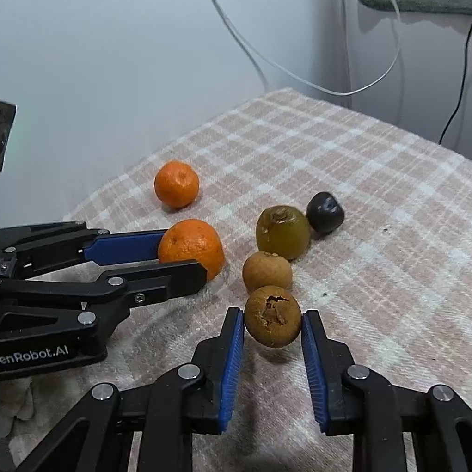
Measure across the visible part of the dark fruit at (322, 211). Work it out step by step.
Real span ≈ 2.4 cm
Opposite edges: (312, 197), (335, 229)
Span in the image = √((335 − 312)² + (229 − 197)²) = 39 px
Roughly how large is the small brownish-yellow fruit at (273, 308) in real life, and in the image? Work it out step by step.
Real span ≈ 2.6 cm
Opposite edges: (270, 346), (275, 286)
Span in the image = √((275 − 270)² + (346 − 286)²) = 60 px
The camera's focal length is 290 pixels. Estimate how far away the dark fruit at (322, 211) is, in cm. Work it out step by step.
Depth = focal length × real span ÷ span in the image = 290 × 2.4 ÷ 39 = 17.8 cm
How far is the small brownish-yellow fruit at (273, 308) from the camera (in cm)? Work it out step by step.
Depth = focal length × real span ÷ span in the image = 290 × 2.6 ÷ 60 = 12.6 cm
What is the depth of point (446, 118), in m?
0.35
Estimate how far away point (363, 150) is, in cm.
23.0
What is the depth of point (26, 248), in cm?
11.5
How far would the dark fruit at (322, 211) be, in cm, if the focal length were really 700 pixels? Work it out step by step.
Depth = focal length × real span ÷ span in the image = 700 × 2.4 ÷ 39 = 43.1 cm
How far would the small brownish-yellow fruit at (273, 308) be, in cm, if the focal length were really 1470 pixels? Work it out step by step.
Depth = focal length × real span ÷ span in the image = 1470 × 2.6 ÷ 60 = 63.7 cm
